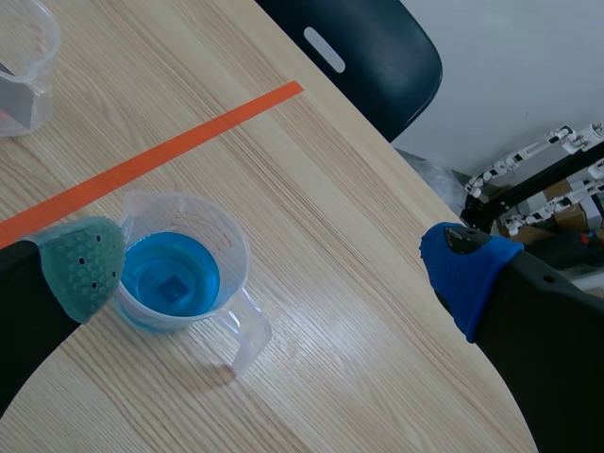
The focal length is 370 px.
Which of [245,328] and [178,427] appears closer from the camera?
[245,328]

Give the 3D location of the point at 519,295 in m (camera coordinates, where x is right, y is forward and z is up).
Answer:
(0.049, 0.084, -0.016)

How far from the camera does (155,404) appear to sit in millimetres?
278

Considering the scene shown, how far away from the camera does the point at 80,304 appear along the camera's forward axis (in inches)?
3.73

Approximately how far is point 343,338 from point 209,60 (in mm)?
367

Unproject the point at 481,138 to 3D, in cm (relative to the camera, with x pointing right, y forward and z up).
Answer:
(74.6, 157.6, 37.1)

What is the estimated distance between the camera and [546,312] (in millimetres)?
77

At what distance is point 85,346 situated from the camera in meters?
0.272

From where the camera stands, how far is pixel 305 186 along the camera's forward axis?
44.5cm

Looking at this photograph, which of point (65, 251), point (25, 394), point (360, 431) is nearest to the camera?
point (65, 251)

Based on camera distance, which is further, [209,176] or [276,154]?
[276,154]

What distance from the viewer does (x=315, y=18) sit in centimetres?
65.8

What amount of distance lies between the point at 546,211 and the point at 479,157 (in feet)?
1.283

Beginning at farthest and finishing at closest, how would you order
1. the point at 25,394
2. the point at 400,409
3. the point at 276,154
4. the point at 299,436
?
the point at 276,154 > the point at 400,409 > the point at 299,436 > the point at 25,394

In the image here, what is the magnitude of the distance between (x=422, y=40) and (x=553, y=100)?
109.0 cm

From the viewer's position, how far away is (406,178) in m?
0.546

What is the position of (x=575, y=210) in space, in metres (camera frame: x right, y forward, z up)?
(1.282, 1.749, 0.066)

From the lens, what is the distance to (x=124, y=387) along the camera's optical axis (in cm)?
27.3

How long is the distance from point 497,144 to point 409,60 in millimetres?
1195

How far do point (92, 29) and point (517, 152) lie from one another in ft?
5.390

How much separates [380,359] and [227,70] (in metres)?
0.391

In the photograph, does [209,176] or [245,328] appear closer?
[245,328]

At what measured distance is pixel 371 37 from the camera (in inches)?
24.93
